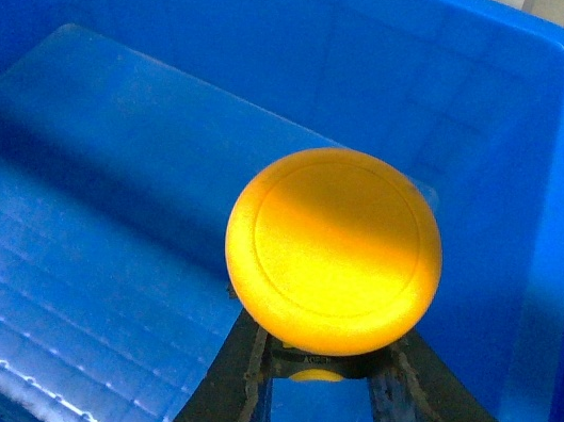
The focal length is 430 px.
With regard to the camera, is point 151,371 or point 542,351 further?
point 151,371

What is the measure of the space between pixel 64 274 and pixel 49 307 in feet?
0.081

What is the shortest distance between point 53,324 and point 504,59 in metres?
0.327

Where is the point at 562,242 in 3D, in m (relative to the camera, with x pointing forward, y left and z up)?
(0.170, -0.111, -0.012)

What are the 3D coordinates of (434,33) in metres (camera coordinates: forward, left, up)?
(0.248, -0.088, 0.103)

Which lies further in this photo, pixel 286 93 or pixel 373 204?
pixel 286 93

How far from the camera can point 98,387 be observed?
27.3 cm

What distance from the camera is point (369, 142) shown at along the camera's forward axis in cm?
34.7

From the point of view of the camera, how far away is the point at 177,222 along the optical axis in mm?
333

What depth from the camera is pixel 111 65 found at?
0.392m

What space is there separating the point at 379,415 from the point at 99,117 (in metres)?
0.356

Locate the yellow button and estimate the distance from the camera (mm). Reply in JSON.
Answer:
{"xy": [334, 250], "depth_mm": 70}

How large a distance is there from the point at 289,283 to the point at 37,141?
359 mm

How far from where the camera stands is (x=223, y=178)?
0.352 m

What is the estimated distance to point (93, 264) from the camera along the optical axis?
31.1 centimetres

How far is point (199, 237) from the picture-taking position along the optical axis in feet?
1.077

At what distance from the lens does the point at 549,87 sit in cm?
22.7
